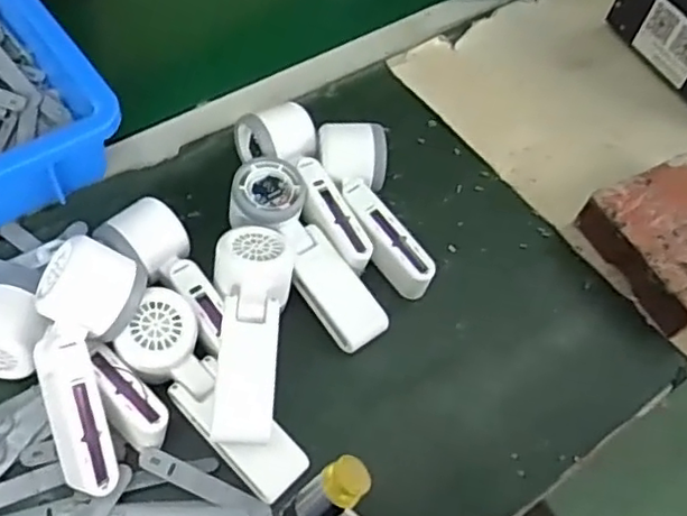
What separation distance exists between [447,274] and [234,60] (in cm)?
43.2

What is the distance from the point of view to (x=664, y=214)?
59.1 cm

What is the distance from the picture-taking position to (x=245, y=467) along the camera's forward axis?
459mm

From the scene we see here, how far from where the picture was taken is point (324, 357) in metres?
0.528

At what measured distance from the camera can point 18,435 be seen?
1.509ft

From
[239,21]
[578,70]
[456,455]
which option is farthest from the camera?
[239,21]

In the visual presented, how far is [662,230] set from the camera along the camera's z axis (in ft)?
1.909

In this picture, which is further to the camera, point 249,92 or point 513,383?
point 249,92

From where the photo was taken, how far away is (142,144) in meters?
0.631

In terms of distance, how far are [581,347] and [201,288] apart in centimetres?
29.9

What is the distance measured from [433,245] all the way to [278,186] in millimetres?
145

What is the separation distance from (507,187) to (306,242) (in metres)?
0.212

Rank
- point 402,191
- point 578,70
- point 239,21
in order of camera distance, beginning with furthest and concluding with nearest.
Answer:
point 239,21, point 578,70, point 402,191

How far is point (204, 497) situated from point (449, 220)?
1.028 ft

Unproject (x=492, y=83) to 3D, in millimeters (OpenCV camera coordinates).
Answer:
(149, -176, 712)

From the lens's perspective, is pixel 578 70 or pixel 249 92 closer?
pixel 249 92

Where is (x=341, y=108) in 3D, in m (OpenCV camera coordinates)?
(-0.004, -0.144, 0.670)

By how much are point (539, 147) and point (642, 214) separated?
0.410 ft

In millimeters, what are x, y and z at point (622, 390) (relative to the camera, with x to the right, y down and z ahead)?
(208, 100, 531)

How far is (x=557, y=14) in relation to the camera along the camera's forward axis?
0.779 m

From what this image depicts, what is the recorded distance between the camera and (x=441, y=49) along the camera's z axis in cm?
72.7

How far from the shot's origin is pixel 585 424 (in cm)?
51.7
